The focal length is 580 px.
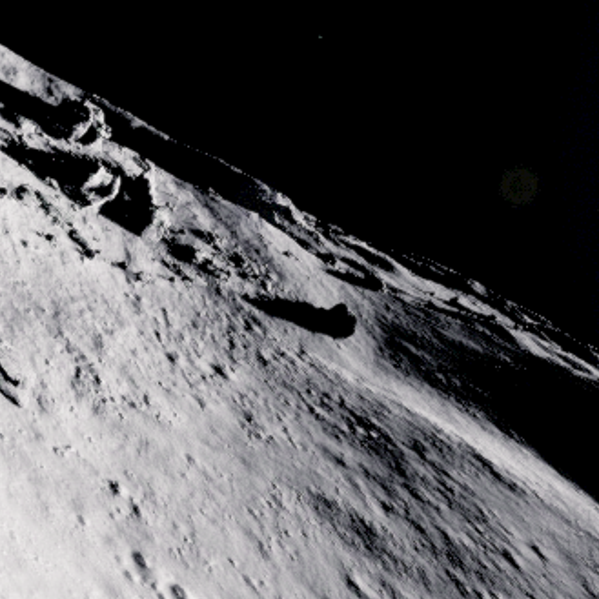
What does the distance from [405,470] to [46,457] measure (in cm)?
1936

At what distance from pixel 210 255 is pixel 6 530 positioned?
126 ft

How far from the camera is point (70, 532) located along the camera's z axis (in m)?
15.1

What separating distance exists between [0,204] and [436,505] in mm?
26244

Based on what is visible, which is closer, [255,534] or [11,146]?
[255,534]

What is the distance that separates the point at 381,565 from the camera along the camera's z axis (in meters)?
22.6

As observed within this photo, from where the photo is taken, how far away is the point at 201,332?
3730 cm

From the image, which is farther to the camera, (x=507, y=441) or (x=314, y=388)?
(x=507, y=441)

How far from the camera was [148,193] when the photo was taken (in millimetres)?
47296

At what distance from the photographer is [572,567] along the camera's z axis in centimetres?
2962

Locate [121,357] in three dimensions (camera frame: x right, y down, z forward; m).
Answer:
(-7.23, 2.18, 27.42)

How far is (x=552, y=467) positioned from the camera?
161 feet

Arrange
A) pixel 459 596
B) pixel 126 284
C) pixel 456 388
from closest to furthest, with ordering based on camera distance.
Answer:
pixel 459 596 → pixel 126 284 → pixel 456 388

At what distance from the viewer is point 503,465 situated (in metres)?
41.2

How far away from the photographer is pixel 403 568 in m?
23.1

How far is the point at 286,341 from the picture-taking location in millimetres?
46387

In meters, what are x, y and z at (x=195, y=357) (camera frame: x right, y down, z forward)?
(-5.08, 2.76, 33.09)

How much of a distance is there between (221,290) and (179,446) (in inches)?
968

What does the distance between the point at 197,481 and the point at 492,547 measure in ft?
48.4

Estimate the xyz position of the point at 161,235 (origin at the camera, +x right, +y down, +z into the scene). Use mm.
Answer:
(-9951, -5088, 46105)

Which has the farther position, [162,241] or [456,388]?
[456,388]

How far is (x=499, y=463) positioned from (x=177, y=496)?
28082mm

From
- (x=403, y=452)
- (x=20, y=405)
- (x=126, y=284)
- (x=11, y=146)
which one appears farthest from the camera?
(x=11, y=146)
